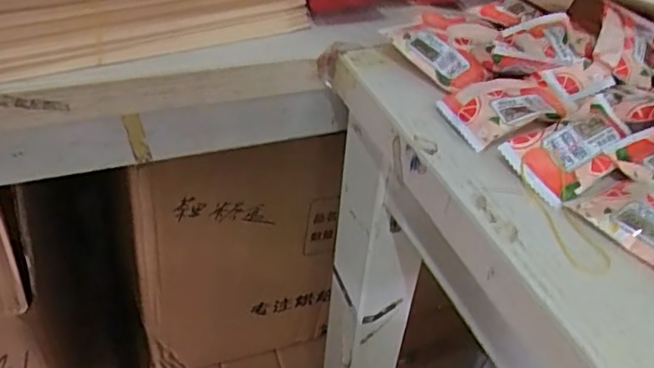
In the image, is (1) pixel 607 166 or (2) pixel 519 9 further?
(2) pixel 519 9

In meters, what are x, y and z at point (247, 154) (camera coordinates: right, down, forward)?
(-0.066, -0.025, 0.479)

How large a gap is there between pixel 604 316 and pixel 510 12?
0.810 feet

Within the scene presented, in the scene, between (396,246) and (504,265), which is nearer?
(504,265)

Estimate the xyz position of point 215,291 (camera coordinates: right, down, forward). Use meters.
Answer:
(-0.118, 0.114, 0.610)

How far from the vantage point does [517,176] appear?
0.27m

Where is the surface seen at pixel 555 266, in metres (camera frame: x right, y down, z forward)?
(0.093, 0.033, 0.233)

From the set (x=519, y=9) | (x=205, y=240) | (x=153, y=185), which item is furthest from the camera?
(x=205, y=240)

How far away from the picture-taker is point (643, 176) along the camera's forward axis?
0.868ft

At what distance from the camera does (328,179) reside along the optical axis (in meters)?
0.55

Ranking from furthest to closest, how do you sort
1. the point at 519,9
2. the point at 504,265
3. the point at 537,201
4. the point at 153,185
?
the point at 153,185
the point at 519,9
the point at 537,201
the point at 504,265

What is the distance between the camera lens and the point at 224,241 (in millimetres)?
572

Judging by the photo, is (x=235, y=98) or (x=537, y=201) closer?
(x=537, y=201)

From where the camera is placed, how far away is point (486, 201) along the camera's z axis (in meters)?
0.26

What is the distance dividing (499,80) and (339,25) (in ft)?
0.41

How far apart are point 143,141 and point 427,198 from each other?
0.19m

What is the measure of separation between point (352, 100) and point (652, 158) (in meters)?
0.16

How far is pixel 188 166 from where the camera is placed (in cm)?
47.5

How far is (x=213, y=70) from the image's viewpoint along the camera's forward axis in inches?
13.14

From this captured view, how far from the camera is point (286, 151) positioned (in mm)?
491

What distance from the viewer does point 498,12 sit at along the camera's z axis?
396 millimetres

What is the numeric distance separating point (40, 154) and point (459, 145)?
0.24m

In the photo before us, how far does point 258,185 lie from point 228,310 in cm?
18.4
